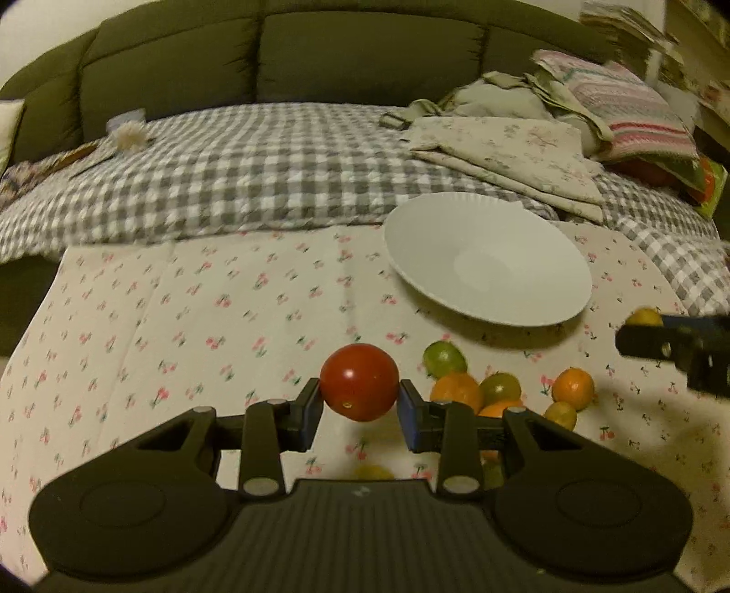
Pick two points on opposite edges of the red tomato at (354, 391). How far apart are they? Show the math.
True size ≈ 3.3 cm
Opposite edges: (343, 416), (376, 346)
Size in pixels = √((376 − 343)² + (416 − 346)²) = 77 px
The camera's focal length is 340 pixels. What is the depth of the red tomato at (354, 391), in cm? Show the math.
Distance from the camera = focal length × true size / size in pixels = 340 × 3.3 / 77 = 14.6 cm
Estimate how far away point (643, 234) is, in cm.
35.2
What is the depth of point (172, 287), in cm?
31.2
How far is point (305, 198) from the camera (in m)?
0.372
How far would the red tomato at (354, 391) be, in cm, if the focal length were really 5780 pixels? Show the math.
Distance from the camera = focal length × true size / size in pixels = 5780 × 3.3 / 77 = 247.7 cm
